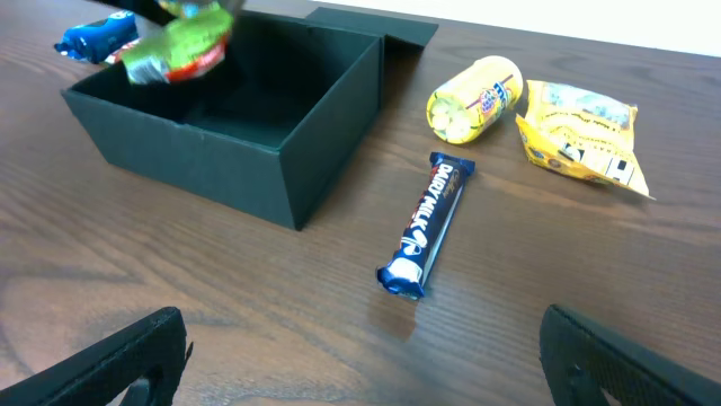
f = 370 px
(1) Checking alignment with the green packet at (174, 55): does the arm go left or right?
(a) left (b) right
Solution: a
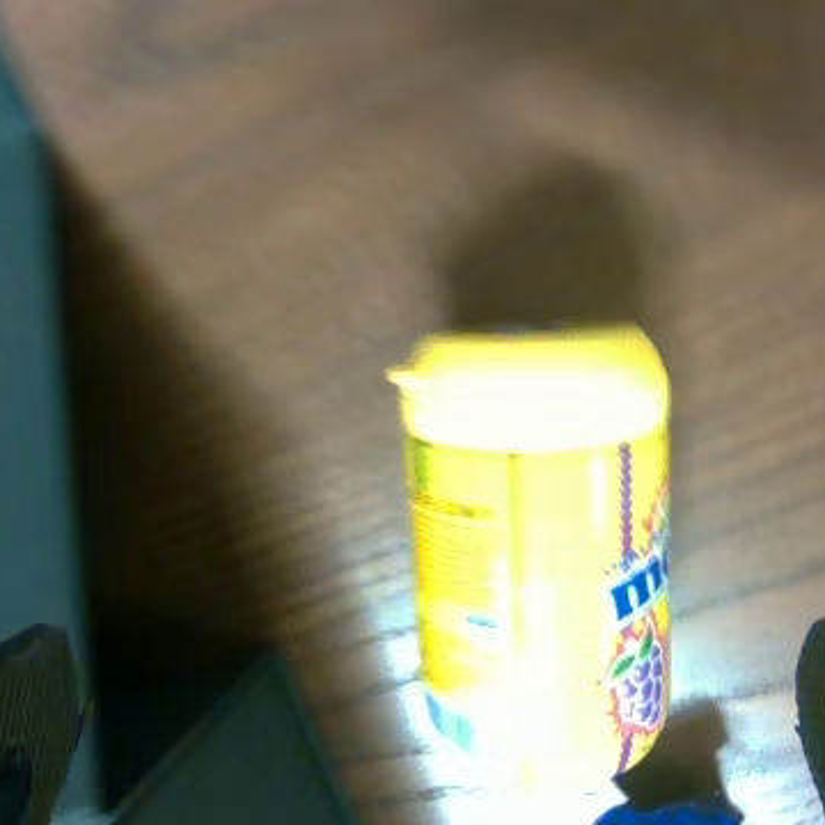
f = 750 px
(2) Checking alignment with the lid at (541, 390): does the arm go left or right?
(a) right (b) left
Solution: a
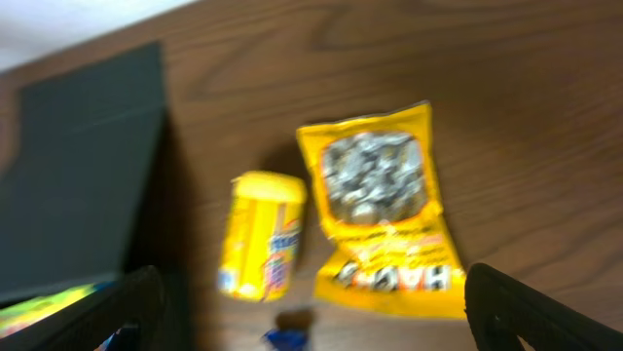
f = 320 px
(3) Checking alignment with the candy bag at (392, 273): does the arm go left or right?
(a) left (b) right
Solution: b
